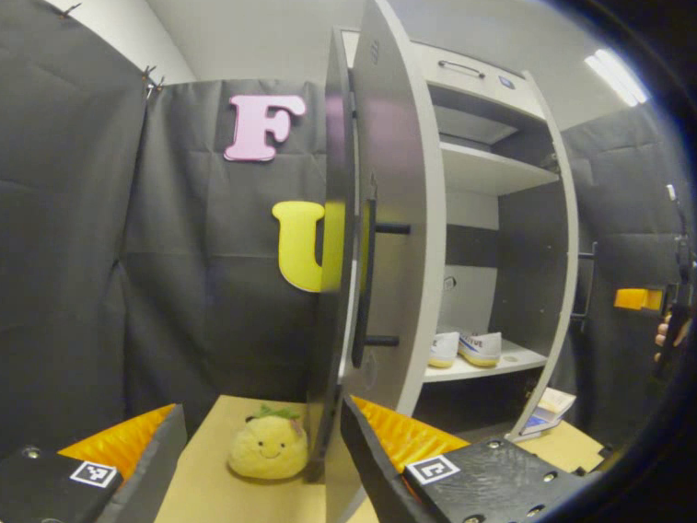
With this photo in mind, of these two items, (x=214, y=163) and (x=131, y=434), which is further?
(x=214, y=163)

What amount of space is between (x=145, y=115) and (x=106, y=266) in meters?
0.711

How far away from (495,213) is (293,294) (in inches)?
28.24

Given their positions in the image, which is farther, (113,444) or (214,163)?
(214,163)

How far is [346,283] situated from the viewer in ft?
1.471

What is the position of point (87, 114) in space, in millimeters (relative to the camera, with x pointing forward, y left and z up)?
(525, 747, 543)

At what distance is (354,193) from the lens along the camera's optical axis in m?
0.446

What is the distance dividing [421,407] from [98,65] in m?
1.603

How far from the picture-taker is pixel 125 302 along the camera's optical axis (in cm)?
77.4

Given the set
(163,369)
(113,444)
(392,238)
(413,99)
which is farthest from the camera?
(163,369)

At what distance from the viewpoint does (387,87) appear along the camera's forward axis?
0.280 m

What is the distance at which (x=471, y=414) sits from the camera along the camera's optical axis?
2.230ft

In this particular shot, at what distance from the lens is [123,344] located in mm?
751

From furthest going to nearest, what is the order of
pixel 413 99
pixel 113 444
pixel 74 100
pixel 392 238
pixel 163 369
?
1. pixel 163 369
2. pixel 74 100
3. pixel 392 238
4. pixel 413 99
5. pixel 113 444

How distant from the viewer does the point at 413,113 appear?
0.225 meters

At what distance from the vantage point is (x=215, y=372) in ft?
2.850

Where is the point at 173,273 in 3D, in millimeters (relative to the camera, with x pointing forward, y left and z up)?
(831, 562, -44)

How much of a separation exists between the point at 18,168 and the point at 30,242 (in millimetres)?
218

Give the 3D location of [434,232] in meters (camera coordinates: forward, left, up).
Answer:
(0.220, -0.067, 0.024)

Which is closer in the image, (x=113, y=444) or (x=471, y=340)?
(x=113, y=444)

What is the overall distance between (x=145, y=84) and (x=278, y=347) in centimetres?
134.8

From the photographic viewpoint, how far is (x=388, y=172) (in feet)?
1.031

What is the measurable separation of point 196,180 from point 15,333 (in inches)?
31.42
